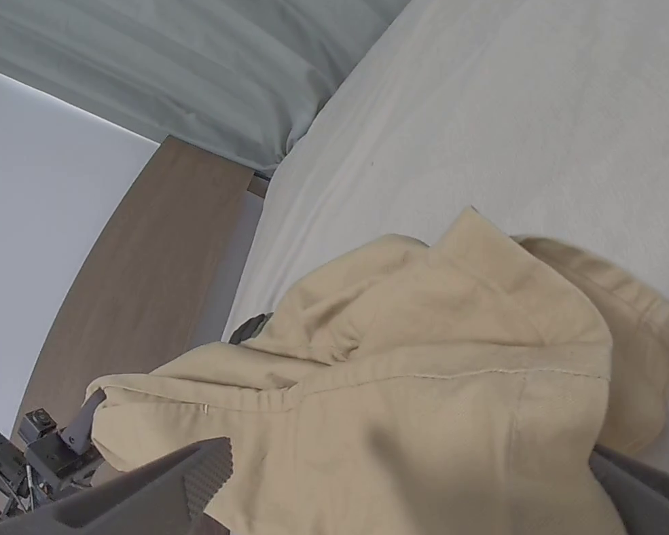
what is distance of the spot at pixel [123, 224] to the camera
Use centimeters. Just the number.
110.2
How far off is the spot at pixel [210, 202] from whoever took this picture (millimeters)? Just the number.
1300
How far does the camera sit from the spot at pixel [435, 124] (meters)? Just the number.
0.380
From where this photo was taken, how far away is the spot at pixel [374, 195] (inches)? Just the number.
17.9
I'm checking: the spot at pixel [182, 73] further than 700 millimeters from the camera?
Yes
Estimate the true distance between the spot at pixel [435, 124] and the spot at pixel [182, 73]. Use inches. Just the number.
45.8
